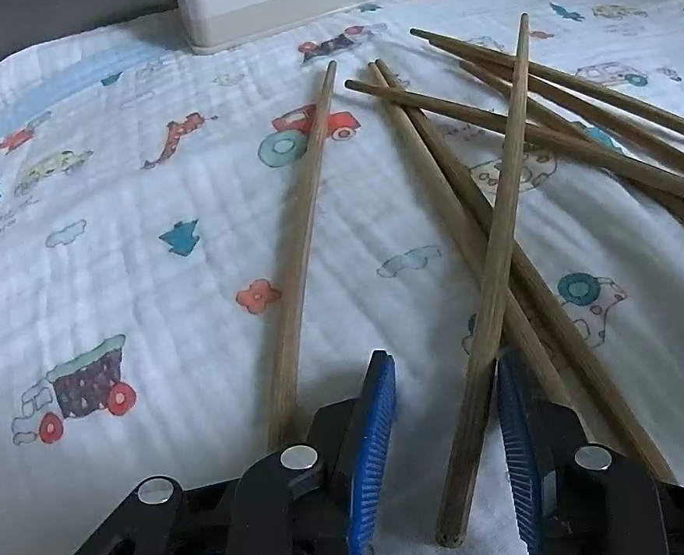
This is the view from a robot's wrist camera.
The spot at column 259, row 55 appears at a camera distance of 254 mm.
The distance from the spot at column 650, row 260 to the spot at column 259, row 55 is 229 mm.
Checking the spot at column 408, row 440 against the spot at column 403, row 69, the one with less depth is the spot at column 408, row 440.
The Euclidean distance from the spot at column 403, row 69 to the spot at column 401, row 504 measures 198 mm.
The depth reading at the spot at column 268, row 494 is 75 mm.
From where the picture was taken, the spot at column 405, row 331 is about 138 mm away.
